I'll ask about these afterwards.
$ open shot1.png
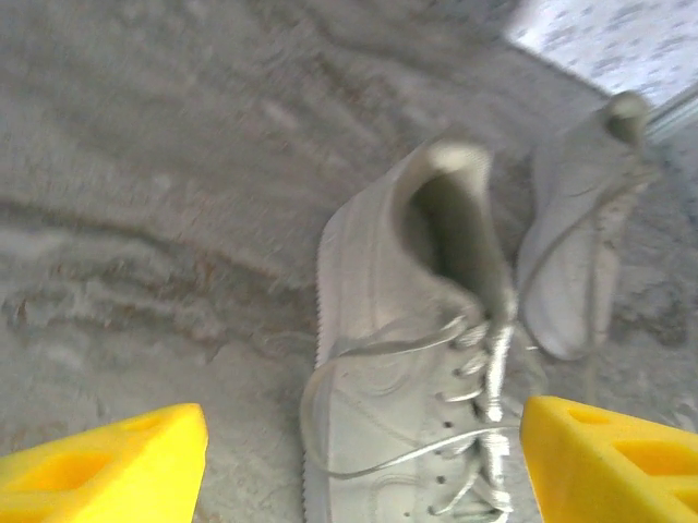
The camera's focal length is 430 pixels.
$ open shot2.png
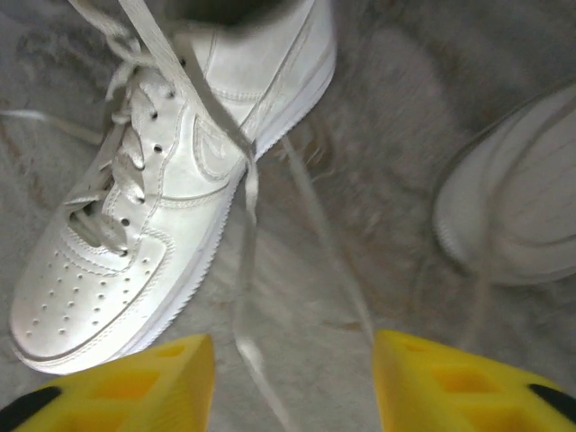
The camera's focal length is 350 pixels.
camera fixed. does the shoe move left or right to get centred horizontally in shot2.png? Left
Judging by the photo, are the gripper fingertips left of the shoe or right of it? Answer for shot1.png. Left
